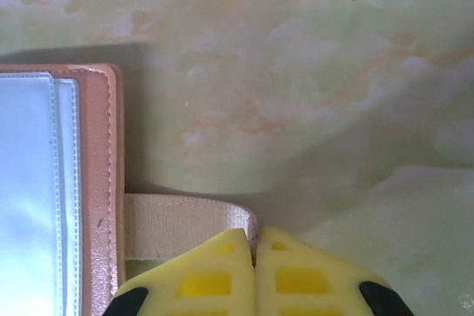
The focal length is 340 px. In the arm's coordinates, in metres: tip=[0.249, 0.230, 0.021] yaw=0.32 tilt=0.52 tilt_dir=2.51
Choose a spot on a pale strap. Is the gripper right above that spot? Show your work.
Pale strap: at (183, 222)
Spot straight below the gripper: (263, 234)
Gap right in the picture ≈ -0.026 m
Gap up in the picture ≈ 0.001 m
Picture right, in the arm's axes = (cos(yaw), sin(yaw)) = (cos(0.32), sin(0.32)) = (0.949, 0.315)
Picture up, in the arm's axes = (-sin(yaw), cos(yaw)) = (-0.315, 0.949)
Move = gap right × picture right + gap up × picture up = -0.026 × (0.949, 0.315) + 0.001 × (-0.315, 0.949) = (-0.025, -0.007) m
New position = tip + move = (0.249, 0.230) + (-0.025, -0.007) = (0.224, 0.223) m
Length of the move = √((-0.025)² + (-0.007)²) = 0.026 m
Lined up (within 0.02 m)? 0.026 ≥ 0.02, so no
